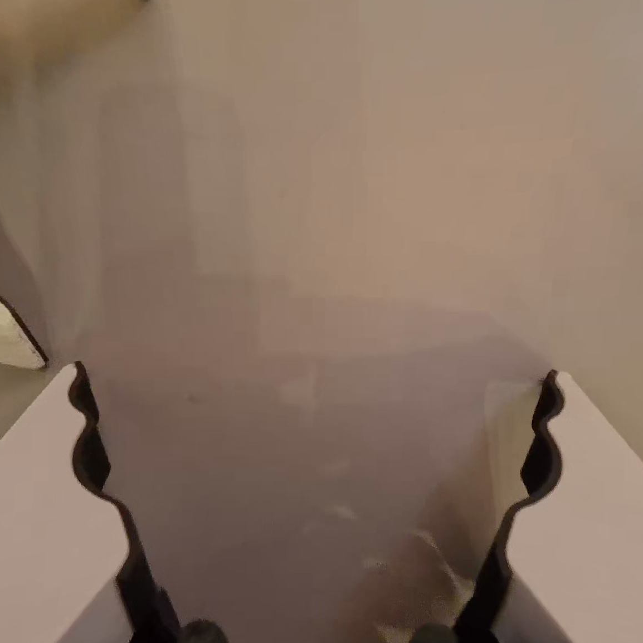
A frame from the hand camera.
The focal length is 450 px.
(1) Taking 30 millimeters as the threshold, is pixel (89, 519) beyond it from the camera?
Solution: Yes.
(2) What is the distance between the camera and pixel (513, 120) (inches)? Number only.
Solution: 6.9
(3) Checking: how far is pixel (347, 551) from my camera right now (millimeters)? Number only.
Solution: 124
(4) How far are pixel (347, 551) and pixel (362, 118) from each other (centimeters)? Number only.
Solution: 14.8
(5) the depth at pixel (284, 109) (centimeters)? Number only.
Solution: 17.5
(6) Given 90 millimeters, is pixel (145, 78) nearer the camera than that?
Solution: No.
